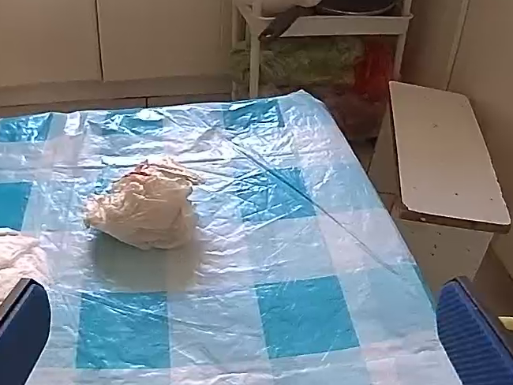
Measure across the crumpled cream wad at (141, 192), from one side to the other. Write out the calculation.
Physical size ≈ 6.0 cm
Edge pixels: (136, 247), (145, 161)
Size in pixels = √((145 − 136)² + (247 − 161)²) = 86 px
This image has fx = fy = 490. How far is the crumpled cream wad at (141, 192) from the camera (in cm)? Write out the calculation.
Depth = focal length × physical size ÷ size in pixels = 490 × 6.0 ÷ 86 = 34.2 cm
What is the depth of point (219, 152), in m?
0.415
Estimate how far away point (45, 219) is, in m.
0.341
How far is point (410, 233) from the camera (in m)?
0.669
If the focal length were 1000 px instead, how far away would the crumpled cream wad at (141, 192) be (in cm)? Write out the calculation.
Depth = focal length × physical size ÷ size in pixels = 1000 × 6.0 ÷ 86 = 69.8 cm
